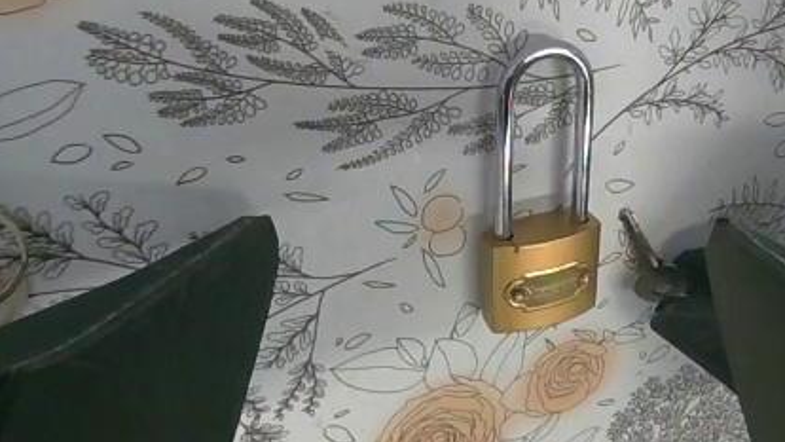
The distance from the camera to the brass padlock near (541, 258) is 18.1 cm.
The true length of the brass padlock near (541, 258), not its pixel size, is 7.3 cm.
